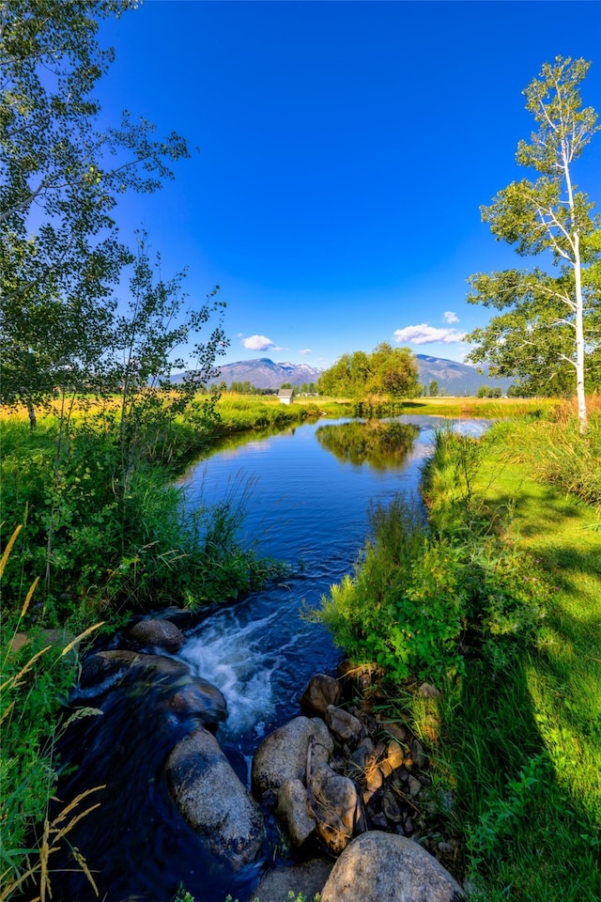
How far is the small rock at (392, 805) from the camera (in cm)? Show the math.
Edge pixels: (384, 791), (399, 823)
Physical span ≈ 30.7 cm
Span in the image = √((399 − 384)² + (823 − 791)²) = 35 px
Focal length ≈ 360 px
Distance from the camera = focal length × physical span / span in the image = 360 × 30.7 / 35 = 315.8 cm
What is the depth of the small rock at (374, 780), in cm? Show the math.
Edge pixels: (373, 765), (375, 792)
Physical span ≈ 24.5 cm
Span in the image = √((375 − 373)² + (792 − 765)²) = 27 px
Distance from the camera = focal length × physical span / span in the image = 360 × 24.5 / 27 = 326.7 cm
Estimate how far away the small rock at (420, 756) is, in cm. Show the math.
Edge pixels: (413, 740), (422, 768)
Physical span ≈ 28.1 cm
Span in the image = √((422 − 413)² + (768 − 740)²) = 29 px
Distance from the camera = focal length × physical span / span in the image = 360 × 28.1 / 29 = 348.8 cm
